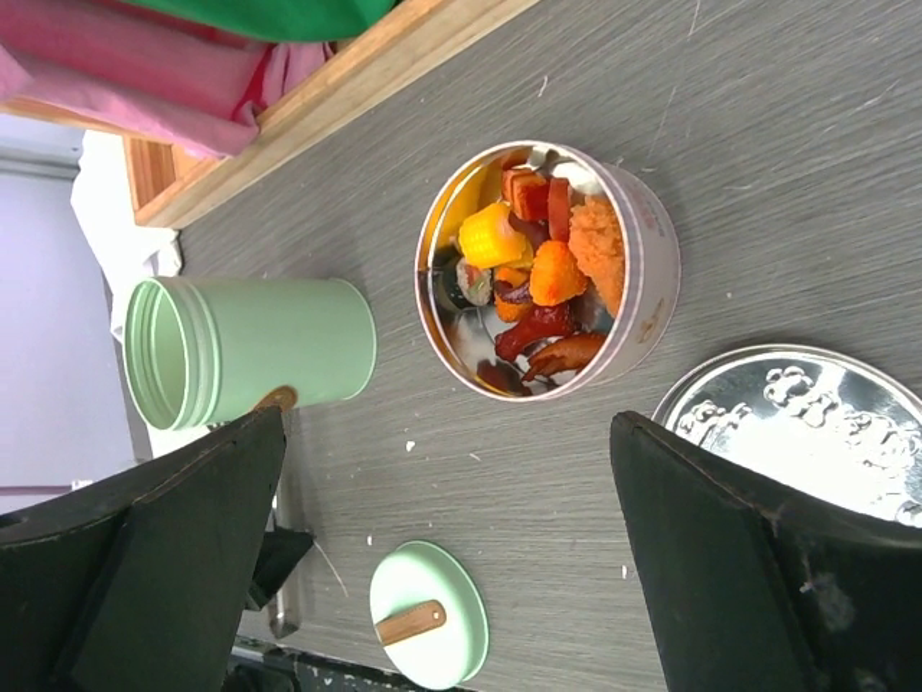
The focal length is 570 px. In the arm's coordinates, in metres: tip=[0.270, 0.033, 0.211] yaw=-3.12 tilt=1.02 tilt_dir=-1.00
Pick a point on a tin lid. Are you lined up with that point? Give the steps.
Tin lid: pixel (817, 421)
Where the gripper would land if lowered vertically: (689, 370)
Offset right in the image: about 0.059 m
Offset up in the image: about -0.020 m
Image right, in the arm's axes = (cos(yaw), sin(yaw)) = (cos(-3.12), sin(-3.12)) = (-1.000, -0.022)
Image up, in the arm's axes = (-sin(yaw), cos(yaw)) = (0.022, -1.000)
Move = offset right * image right + offset up * image up = 0.059 * (-1.000, -0.022) + (-0.020) * (0.022, -1.000) = (-0.059, 0.019) m
Target = tip + move = (0.270, 0.033) + (-0.059, 0.019) = (0.211, 0.052) m
Length of the move = sqrt((-0.059)^2 + 0.019^2) = 0.062 m
Lined up (within 0.02 m)? 0.062 >= 0.02, so no
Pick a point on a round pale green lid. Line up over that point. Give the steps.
Round pale green lid: pixel (421, 584)
Where the gripper would land if lowered vertically: (689, 370)
Offset right in the image: about -0.186 m
Offset up in the image: about -0.170 m
Image right, in the arm's axes = (cos(yaw), sin(yaw)) = (cos(-3.12), sin(-3.12)) = (-1.000, -0.022)
Image up, in the arm's axes = (-sin(yaw), cos(yaw)) = (0.022, -1.000)
Move = offset right * image right + offset up * image up = -0.186 * (-1.000, -0.022) + (-0.170) * (0.022, -1.000) = (0.182, 0.174) m
Target = tip + move = (0.270, 0.033) + (0.182, 0.174) = (0.452, 0.207) m
Length of the move = sqrt(0.182^2 + 0.174^2) = 0.252 m
Lined up to begin with (within 0.02 m)? 0.252 >= 0.02, so no
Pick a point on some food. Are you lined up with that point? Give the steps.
Food: pixel (558, 280)
Where the gripper would land if lowered vertically: (689, 370)
Offset right in the image: about -0.057 m
Offset up in the image: about 0.048 m
Image right, in the arm's axes = (cos(yaw), sin(yaw)) = (cos(-3.12), sin(-3.12)) = (-1.000, -0.022)
Image up, in the arm's axes = (-sin(yaw), cos(yaw)) = (0.022, -1.000)
Move = offset right * image right + offset up * image up = -0.057 * (-1.000, -0.022) + 0.048 * (0.022, -1.000) = (0.058, -0.047) m
Target = tip + move = (0.270, 0.033) + (0.058, -0.047) = (0.328, -0.014) m
Length of the move = sqrt(0.058^2 + (-0.047)^2) = 0.075 m
Lined up (within 0.02 m)? 0.075 >= 0.02, so no
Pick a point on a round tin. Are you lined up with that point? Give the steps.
Round tin: pixel (463, 335)
Where the gripper would land if lowered vertically: (689, 370)
Offset right in the image: about -0.127 m
Offset up in the image: about 0.018 m
Image right, in the arm's axes = (cos(yaw), sin(yaw)) = (cos(-3.12), sin(-3.12)) = (-1.000, -0.022)
Image up, in the arm's axes = (-sin(yaw), cos(yaw)) = (0.022, -1.000)
Move = offset right * image right + offset up * image up = -0.127 * (-1.000, -0.022) + 0.018 * (0.022, -1.000) = (0.127, -0.015) m
Target = tip + move = (0.270, 0.033) + (0.127, -0.015) = (0.397, 0.018) m
Length of the move = sqrt(0.127^2 + (-0.015)^2) = 0.128 m
Lined up (within 0.02 m)? 0.128 >= 0.02, so no
